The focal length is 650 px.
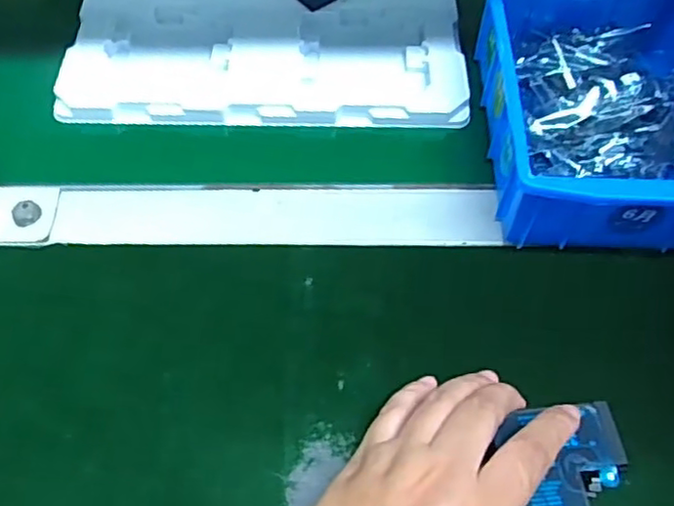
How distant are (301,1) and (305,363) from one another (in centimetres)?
28.7

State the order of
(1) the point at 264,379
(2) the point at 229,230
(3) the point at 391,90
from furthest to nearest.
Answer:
(3) the point at 391,90
(2) the point at 229,230
(1) the point at 264,379

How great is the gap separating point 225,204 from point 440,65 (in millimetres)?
182

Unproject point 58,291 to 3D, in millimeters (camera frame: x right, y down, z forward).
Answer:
(-155, 21, 353)

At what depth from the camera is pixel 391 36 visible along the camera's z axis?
1.572 feet

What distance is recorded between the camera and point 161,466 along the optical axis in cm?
30.5

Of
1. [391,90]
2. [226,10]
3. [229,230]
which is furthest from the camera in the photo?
[226,10]

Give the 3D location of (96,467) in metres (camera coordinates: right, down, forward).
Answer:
(-0.115, 0.102, 0.304)

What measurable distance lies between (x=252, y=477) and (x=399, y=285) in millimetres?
131

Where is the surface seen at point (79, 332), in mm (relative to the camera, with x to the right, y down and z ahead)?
(-138, 43, 340)

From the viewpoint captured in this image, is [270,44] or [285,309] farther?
[270,44]

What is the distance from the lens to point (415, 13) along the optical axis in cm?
49.0

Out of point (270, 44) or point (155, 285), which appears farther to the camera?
point (270, 44)

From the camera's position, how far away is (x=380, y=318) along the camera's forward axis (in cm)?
35.3

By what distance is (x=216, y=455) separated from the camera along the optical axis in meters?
0.311

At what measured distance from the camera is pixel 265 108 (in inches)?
16.96

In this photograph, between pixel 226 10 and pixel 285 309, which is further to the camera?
pixel 226 10

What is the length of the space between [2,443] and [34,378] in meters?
0.034

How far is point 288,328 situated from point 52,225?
16.0cm

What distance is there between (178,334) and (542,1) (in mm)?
338

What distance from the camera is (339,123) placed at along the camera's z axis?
1.423 feet

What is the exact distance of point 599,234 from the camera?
0.367 m

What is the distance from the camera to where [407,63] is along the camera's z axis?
1.513ft
